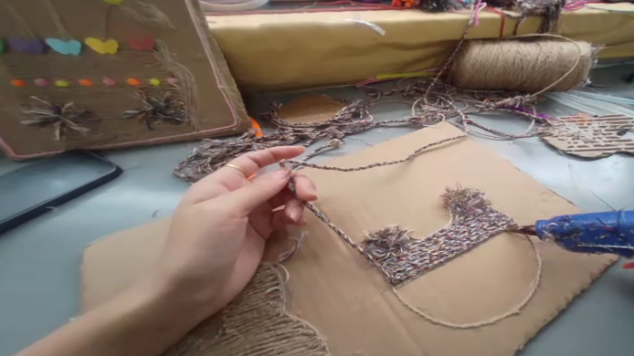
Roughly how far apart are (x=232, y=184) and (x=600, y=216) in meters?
0.22

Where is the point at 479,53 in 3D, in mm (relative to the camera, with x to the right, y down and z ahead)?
(186, -194, 283)

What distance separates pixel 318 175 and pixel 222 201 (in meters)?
0.11

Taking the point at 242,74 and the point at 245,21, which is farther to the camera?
the point at 242,74

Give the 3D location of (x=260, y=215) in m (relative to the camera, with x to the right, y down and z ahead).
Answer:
(-0.035, 0.033, 0.224)

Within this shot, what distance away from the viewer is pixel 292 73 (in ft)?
1.15

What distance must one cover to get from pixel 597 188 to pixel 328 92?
33.6cm

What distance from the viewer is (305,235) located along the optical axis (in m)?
0.23

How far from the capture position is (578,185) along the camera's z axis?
216 mm

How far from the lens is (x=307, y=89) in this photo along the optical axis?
395 mm

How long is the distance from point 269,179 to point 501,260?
0.17 meters

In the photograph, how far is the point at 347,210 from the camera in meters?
0.24

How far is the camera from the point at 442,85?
1.128ft

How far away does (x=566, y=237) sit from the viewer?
0.15 m

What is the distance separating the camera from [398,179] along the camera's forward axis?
0.820ft

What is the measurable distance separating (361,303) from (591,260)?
0.536 feet

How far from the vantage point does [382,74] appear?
1.219ft

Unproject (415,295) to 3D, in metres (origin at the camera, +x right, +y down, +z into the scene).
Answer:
(0.063, 0.099, 0.184)

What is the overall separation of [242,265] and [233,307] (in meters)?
0.04
